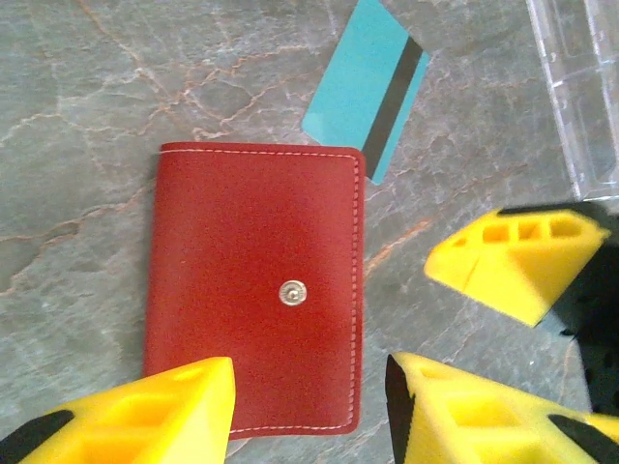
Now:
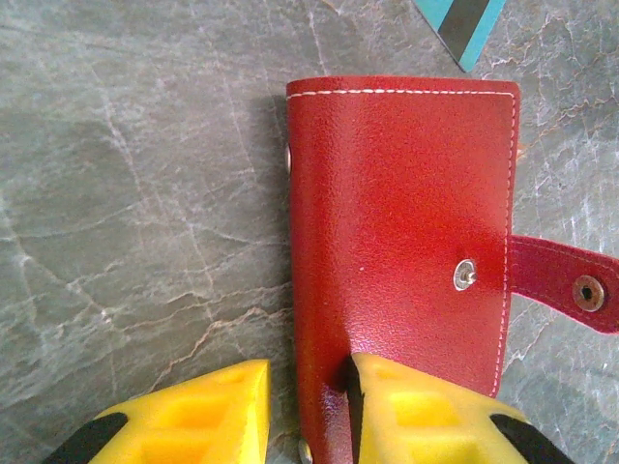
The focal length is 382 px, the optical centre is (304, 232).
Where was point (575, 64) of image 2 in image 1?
[461, 158]
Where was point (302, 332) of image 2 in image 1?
moved
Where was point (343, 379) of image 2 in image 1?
moved
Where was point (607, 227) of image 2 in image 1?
hidden
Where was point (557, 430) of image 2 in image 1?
hidden
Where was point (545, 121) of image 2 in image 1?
[442, 199]
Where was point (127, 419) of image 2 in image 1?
on the gripper
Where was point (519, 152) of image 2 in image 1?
[425, 223]
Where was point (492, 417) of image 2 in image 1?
on the gripper
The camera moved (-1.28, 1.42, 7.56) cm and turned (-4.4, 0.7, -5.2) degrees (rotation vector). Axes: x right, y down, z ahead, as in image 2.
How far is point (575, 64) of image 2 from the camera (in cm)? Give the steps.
In image 1: (461, 158)
Lens distortion: small
Without the rotation = (461, 158) rotated by (4.4, -0.7, 5.2) degrees = (466, 142)
Parallax in x = 466 - 575 = -109 px
Pixels from centre = 466 - 304 = 162 px
Depth = (focal length × move right - pixels from centre × move ahead) / parallax = (382 × (-1.28) - 162 × 7.56) / (-109) = (-488.96 - 1224.72) / (-109) = -1713.68 / (-109) = 15.7 cm
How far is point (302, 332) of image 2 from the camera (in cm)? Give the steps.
In image 1: it moved, so can't triangulate
Estimated depth ≈ 8.8 cm
